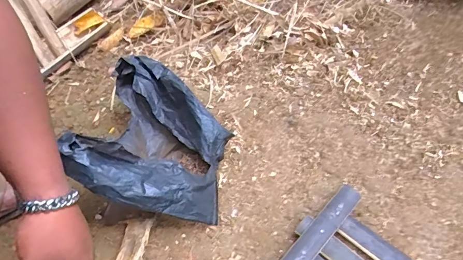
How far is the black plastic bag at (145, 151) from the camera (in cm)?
57.0
